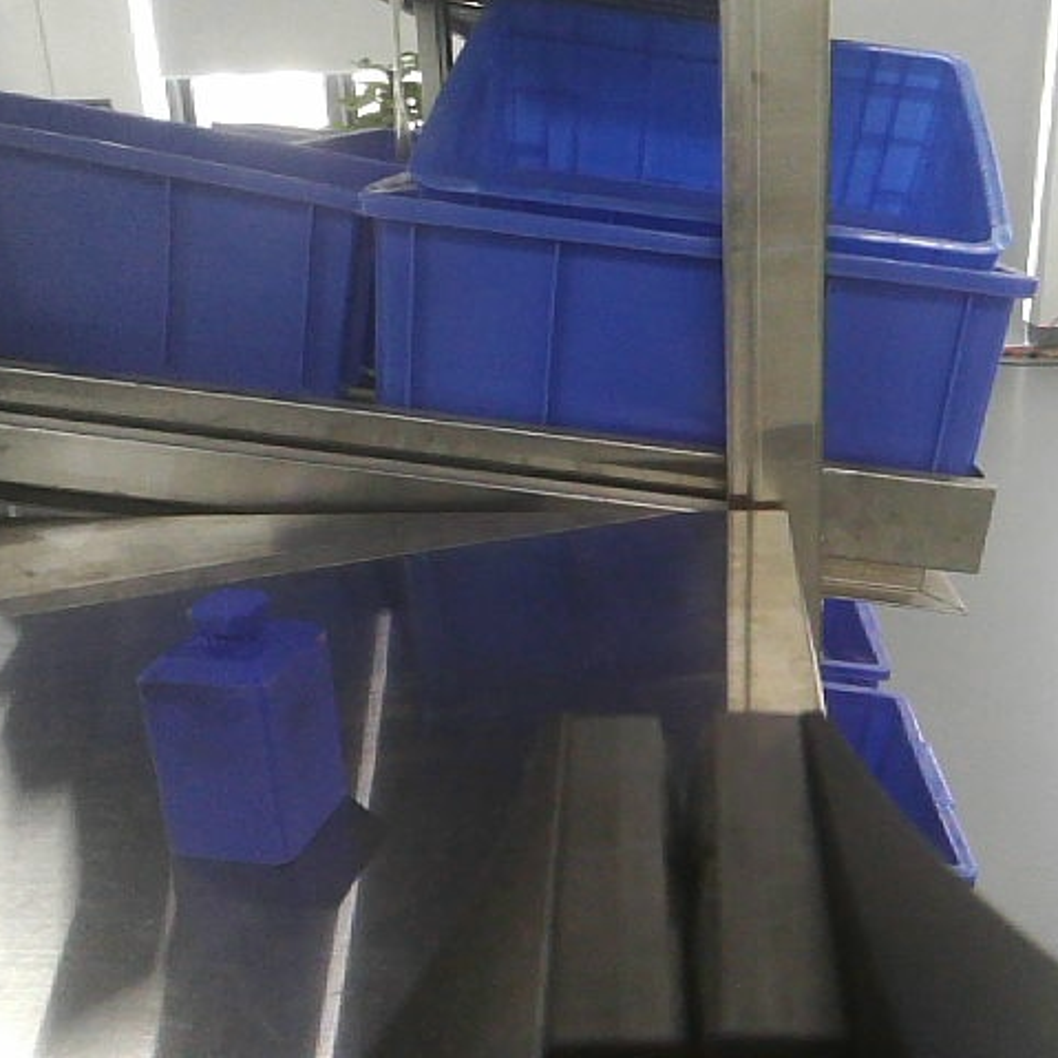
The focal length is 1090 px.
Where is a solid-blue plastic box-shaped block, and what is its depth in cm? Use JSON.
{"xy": [237, 703], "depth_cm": 34.9}
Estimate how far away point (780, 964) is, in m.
0.082
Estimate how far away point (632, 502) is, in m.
0.729
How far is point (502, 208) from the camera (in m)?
0.731
